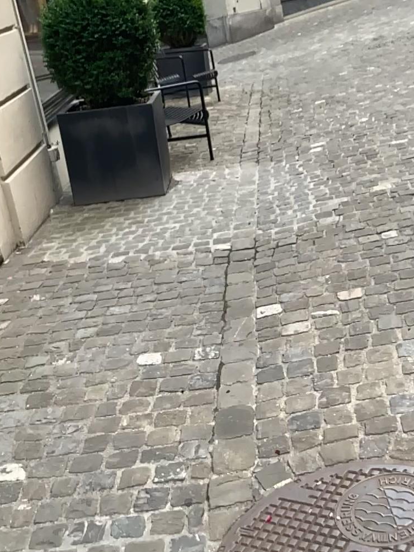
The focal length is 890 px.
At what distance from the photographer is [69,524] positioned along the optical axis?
2.46 metres

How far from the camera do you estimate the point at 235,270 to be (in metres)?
3.98

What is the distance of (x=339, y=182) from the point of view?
4852mm

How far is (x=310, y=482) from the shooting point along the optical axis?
2.42 meters

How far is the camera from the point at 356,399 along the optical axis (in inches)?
107

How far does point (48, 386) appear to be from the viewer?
322cm

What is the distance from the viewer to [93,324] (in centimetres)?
369

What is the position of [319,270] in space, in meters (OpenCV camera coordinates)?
(0.47, -0.02, 3.76)

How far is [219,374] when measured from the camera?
3.09m

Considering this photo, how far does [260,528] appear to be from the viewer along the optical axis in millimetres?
2323
